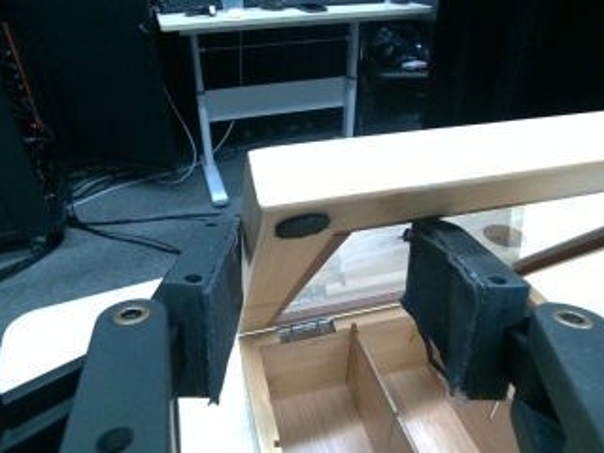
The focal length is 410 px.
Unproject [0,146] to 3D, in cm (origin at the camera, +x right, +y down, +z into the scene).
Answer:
(-93.4, -24.9, 123.9)

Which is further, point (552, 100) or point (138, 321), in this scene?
point (552, 100)

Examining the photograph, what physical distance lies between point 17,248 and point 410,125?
6.775 feet

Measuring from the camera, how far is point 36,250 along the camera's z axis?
4.631ft

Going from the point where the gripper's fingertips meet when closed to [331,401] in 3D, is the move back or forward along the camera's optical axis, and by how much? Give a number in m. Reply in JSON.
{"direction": "forward", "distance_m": 0.200}

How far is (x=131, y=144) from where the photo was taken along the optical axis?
1.77m

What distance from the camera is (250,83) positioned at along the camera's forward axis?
1875 mm

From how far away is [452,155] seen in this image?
0.285ft

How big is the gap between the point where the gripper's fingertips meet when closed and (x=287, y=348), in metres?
0.18

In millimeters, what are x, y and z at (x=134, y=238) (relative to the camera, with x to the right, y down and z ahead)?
(-623, 46, 1511)

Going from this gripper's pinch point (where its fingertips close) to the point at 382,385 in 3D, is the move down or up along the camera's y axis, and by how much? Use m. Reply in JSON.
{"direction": "down", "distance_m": 0.091}

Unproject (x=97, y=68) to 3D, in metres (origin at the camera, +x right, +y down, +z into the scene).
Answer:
(-0.806, -0.620, 1.585)

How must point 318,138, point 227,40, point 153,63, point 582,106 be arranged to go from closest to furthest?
point 582,106 → point 153,63 → point 227,40 → point 318,138

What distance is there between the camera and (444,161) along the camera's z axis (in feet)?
0.28

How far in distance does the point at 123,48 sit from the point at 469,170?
5.638 feet

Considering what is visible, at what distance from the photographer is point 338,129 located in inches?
93.63

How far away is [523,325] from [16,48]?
197.4 cm

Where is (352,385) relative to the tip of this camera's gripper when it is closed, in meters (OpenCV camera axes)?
(0.031, 0.113, 0.196)

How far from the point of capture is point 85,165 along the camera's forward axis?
190.9 centimetres

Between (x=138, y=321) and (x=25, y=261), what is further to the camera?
(x=25, y=261)

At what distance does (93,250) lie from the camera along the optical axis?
1450mm

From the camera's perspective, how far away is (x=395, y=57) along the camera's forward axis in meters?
2.09

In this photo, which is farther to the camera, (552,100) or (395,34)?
(395,34)

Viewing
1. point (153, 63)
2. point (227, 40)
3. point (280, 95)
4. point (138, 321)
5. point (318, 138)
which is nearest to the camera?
point (138, 321)

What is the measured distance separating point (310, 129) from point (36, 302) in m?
1.62

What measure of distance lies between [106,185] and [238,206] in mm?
646

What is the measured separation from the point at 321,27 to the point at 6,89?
1.27 metres
